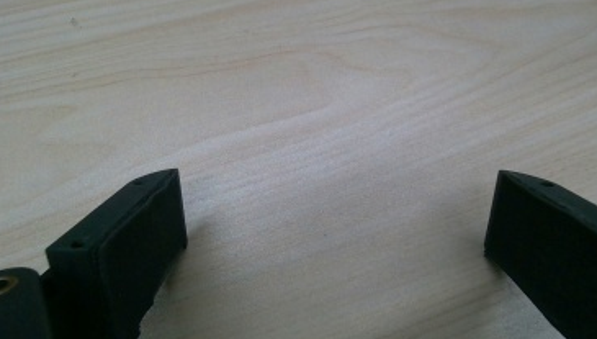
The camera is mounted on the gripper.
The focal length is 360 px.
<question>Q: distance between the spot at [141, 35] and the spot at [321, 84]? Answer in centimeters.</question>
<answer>about 7.6 cm</answer>
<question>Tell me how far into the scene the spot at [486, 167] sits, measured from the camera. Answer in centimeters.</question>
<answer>about 11.4 cm</answer>
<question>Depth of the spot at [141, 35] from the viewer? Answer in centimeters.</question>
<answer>about 14.4 cm</answer>
